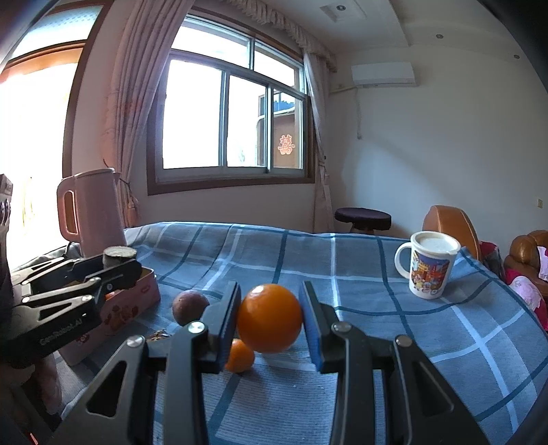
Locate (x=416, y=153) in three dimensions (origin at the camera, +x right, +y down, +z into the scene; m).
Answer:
(1.664, -0.899, 1.768)

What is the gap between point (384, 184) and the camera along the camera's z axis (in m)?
2.14

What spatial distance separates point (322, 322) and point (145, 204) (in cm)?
130.2

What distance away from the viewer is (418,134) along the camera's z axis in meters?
1.69

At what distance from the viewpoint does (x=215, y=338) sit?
2.72 inches

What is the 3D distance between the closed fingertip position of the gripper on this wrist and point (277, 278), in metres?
0.24

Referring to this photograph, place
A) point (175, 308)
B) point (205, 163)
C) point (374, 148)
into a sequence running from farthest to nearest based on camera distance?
point (374, 148) → point (205, 163) → point (175, 308)

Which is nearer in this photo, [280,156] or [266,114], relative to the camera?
[266,114]

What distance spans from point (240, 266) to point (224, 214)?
1236mm

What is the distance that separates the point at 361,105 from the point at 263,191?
169.9 cm

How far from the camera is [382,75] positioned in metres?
1.61

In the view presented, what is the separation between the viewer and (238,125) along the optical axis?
1.63 metres

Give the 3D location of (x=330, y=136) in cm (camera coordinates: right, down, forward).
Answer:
(81.7, -126.6, 241.6)

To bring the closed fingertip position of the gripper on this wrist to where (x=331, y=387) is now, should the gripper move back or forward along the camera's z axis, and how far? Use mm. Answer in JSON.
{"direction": "forward", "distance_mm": 21}

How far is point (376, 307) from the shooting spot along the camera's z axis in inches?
10.76

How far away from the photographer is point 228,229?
481 mm

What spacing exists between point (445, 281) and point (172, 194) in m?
1.38

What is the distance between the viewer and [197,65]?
115.8 centimetres

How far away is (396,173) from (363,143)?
21.50 inches

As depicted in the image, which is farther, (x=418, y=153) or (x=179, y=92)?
(x=418, y=153)

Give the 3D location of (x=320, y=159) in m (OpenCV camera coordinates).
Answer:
(0.637, -0.893, 2.346)

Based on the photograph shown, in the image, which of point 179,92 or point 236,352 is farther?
point 179,92

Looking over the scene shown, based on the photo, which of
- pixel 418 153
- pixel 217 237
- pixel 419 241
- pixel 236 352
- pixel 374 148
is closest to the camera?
pixel 236 352

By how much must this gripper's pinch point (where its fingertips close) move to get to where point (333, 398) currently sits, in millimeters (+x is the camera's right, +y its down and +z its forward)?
(58, 109, 8)

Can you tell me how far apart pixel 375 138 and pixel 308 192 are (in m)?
1.07

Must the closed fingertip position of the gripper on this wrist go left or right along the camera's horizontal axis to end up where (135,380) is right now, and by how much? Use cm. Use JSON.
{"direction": "left", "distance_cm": 4.2}

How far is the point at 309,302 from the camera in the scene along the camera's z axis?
0.309 ft
